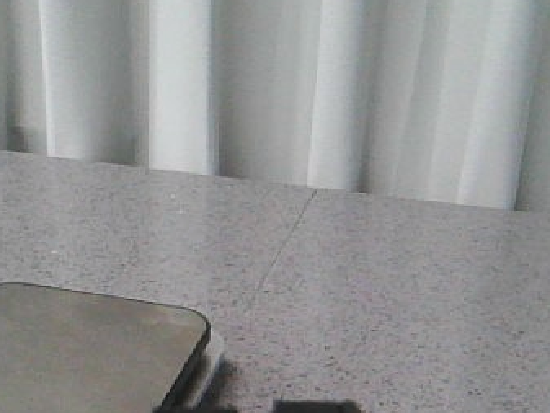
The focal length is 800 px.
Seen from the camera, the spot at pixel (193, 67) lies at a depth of 72.1 cm.
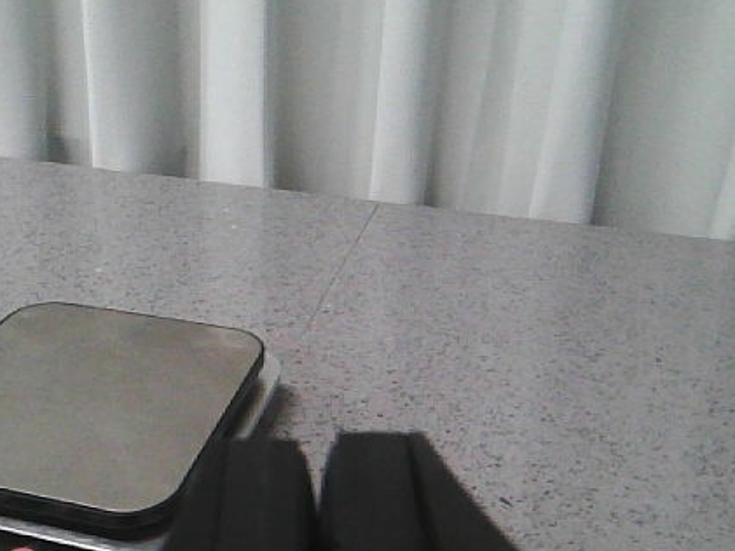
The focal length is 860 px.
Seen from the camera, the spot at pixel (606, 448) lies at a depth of 42.7 cm.
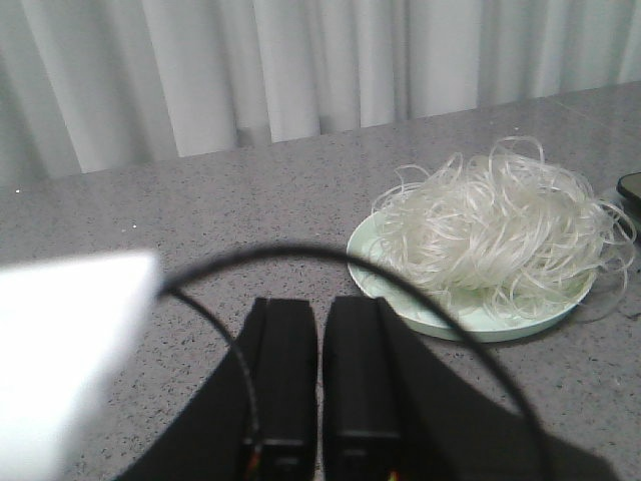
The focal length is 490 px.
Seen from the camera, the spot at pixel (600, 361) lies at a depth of 30.7 cm.
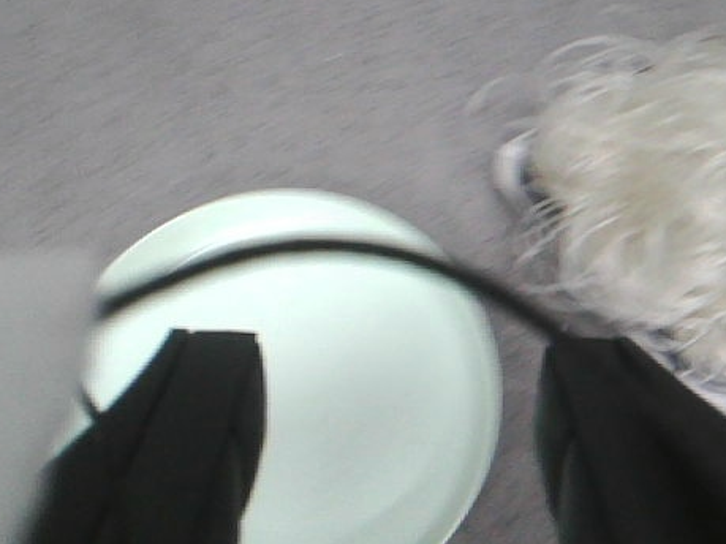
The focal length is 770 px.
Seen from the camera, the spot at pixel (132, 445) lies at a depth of 8.9 cm.
